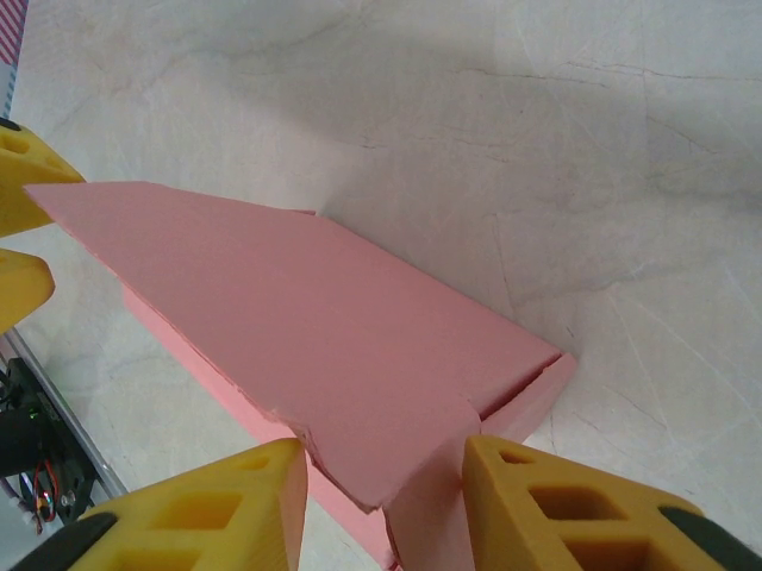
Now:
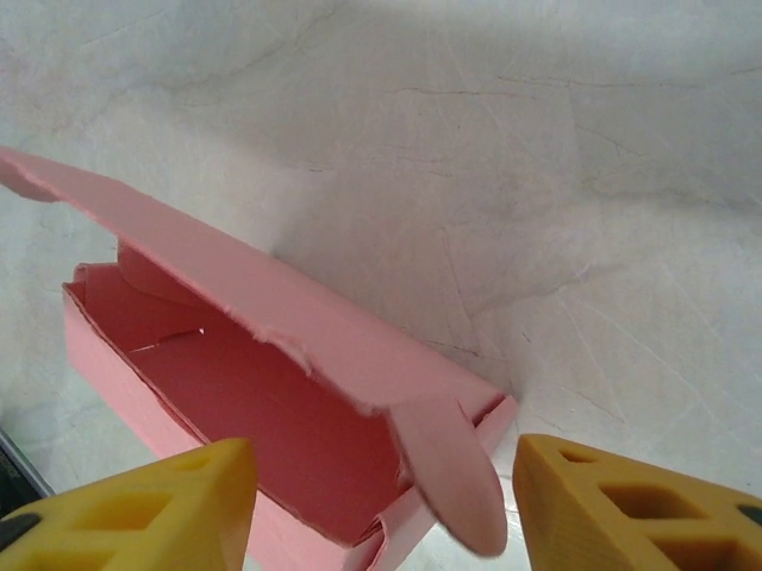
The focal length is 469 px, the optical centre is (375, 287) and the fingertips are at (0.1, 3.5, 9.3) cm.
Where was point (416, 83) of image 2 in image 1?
[480, 64]
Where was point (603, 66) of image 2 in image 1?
[684, 55]
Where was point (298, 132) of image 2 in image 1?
[353, 107]
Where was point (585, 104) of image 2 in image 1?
[659, 95]
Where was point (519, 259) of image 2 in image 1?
[571, 252]
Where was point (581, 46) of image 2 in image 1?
[662, 34]
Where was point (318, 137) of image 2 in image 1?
[374, 113]
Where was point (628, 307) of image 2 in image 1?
[683, 311]
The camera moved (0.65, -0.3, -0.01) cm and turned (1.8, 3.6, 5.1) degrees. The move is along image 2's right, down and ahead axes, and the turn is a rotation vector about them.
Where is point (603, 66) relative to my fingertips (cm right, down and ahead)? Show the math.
Same point in image 1: (684, 55)
Lens distortion: small, but there's too little parallax to triangulate reliably
Depth ≈ 17.7 cm
Right of the camera ≈ 8.7 cm
Down from the camera ≈ -8.5 cm
Offset = (right, down, depth) - fingertips = (8.7, -8.5, 17.7) - (0.1, 3.5, 9.3) = (8.6, -12.0, 8.4) cm
Between the fingers? no
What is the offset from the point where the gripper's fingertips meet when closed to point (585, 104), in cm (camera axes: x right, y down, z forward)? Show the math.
Same point in image 1: (659, 95)
Lens distortion: small, but there's too little parallax to triangulate reliably
Depth ≈ 18.1 cm
Right of the camera = (x - centre x) × depth / focal length = (585 - 375) × 18.1 / 469 = 8.1 cm
Down from the camera = (y - centre y) × depth / focal length = (104 - 287) × 18.1 / 469 = -7.1 cm
Offset = (right, down, depth) - fingertips = (8.1, -7.1, 18.1) - (0.1, 3.5, 9.3) = (8.0, -10.6, 8.8) cm
Between the fingers? no
